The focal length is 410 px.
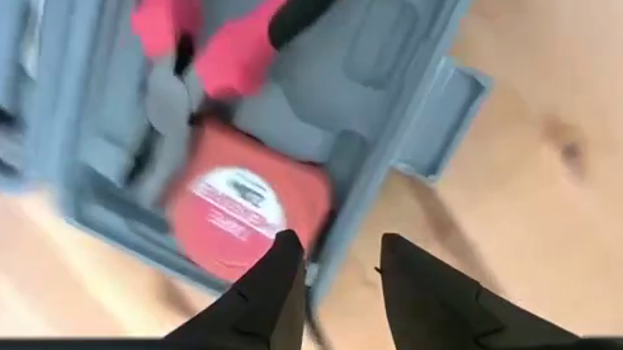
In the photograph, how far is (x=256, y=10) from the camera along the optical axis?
14.2 cm

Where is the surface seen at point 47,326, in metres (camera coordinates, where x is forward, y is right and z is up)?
(0.225, -0.147, -0.085)

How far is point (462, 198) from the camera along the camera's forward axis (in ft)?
0.54

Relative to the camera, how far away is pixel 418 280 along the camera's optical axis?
7.9cm

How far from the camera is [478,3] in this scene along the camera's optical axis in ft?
0.48

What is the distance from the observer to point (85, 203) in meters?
0.18

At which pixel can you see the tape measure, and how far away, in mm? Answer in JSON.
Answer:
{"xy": [242, 203], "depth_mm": 164}

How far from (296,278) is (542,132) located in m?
0.12

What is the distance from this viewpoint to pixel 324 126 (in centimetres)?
15.9

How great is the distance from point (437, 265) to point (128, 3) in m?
0.15

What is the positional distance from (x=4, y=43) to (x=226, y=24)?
0.11 metres

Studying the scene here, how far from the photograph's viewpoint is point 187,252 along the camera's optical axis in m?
0.17

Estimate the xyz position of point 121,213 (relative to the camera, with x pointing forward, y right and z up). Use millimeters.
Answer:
(183, -86, -17)

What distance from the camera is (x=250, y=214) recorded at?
0.538 ft

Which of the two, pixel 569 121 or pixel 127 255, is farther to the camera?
pixel 127 255

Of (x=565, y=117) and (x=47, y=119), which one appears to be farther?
(x=47, y=119)

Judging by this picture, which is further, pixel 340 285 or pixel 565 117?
pixel 340 285

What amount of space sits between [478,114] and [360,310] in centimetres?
9.9

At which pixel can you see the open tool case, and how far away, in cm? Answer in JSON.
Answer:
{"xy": [409, 69], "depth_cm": 14.8}
